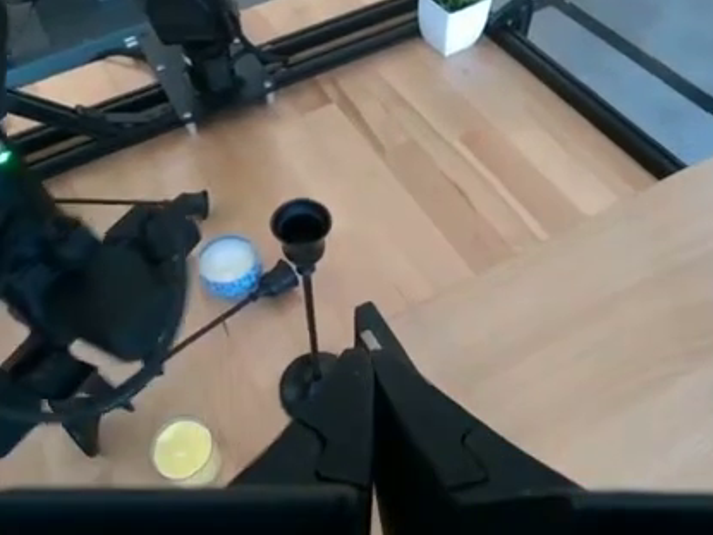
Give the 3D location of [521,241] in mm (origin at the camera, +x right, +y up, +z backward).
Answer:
(166, 26, -577)

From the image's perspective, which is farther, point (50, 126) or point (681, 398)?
point (50, 126)

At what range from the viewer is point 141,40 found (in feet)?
2.453

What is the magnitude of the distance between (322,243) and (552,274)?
17.0 cm

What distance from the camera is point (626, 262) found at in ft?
1.266

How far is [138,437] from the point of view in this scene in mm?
464

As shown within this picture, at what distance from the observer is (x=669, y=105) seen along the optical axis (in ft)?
6.281

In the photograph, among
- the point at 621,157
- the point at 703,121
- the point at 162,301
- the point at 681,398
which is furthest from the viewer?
the point at 703,121

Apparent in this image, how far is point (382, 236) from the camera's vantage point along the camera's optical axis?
58.3 cm

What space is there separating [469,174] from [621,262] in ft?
0.884

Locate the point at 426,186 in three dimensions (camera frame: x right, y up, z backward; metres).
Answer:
(0.076, 0.088, -0.621)

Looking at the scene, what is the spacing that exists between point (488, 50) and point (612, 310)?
0.497 m

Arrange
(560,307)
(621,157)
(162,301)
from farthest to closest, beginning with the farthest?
1. (621,157)
2. (560,307)
3. (162,301)

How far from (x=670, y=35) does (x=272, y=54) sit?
78.03 inches

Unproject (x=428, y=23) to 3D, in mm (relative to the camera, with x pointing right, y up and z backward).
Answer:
(93, 317, -737)

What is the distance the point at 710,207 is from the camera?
41.2 cm

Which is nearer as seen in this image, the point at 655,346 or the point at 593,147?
the point at 655,346

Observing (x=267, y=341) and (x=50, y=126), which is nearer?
(x=267, y=341)

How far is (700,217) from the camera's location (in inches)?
16.02

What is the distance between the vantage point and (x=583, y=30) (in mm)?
2165

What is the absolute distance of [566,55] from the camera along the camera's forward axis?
2.077 m

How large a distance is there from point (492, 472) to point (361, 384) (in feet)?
0.094

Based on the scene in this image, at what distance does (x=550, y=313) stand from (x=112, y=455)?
0.366 m
